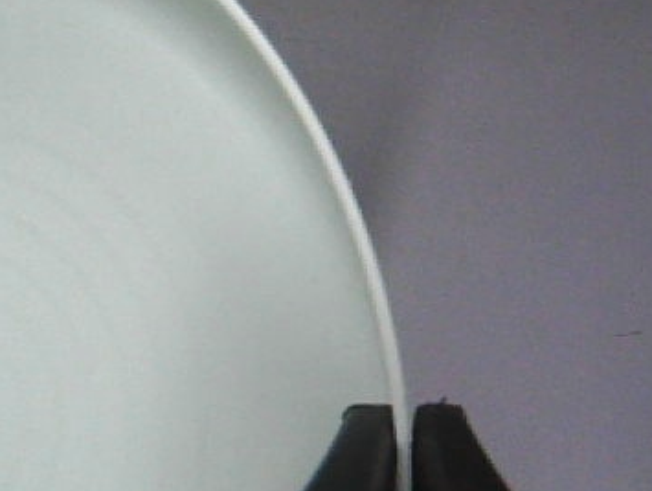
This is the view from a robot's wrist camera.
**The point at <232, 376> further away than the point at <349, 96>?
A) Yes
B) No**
B

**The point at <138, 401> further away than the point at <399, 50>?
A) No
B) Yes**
A

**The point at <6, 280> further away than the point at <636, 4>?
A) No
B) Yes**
A

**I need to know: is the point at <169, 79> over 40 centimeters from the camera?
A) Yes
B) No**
B

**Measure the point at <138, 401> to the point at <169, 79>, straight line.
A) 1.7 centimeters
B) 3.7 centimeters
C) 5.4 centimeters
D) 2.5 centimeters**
C

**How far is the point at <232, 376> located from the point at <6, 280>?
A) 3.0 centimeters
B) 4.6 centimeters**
B

